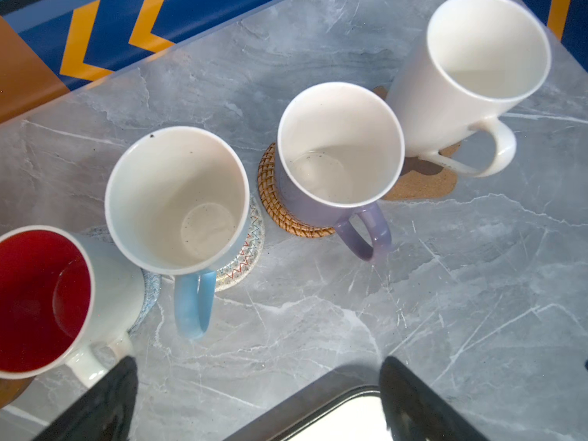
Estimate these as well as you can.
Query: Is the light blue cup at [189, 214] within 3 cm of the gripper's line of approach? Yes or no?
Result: no
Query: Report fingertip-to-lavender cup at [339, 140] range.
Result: Around 20 cm, I'd say.
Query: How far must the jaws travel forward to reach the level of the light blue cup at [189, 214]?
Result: 17 cm from the fingertips.
